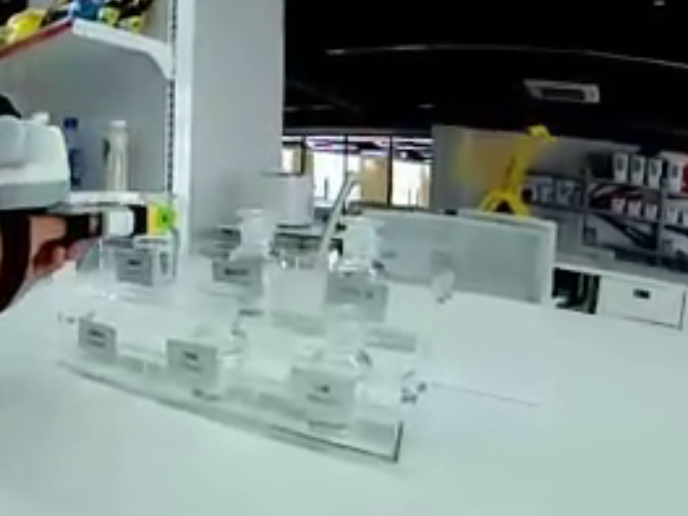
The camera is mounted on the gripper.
Roughly how far is the spot at (40,45) from the spot at (100,140) in the actual scene? Answer: ~32.2 cm
Q: distance between the spot at (48,472) and the spot at (158,77)? Answer: I get 111.5 cm.
From the camera, how far is the spot at (48,472)? Answer: 27.8 cm from the camera.
checking depth order, the spot at (100,140) or the spot at (40,45) nearer the camera? Answer: Looks like the spot at (40,45).
Tell me which of the spot at (158,77) and the spot at (294,323) is more distant from the lens. Answer: The spot at (158,77) is the more distant one.
Give me the depth of the spot at (589,289). Answer: It's 232.5 cm away.
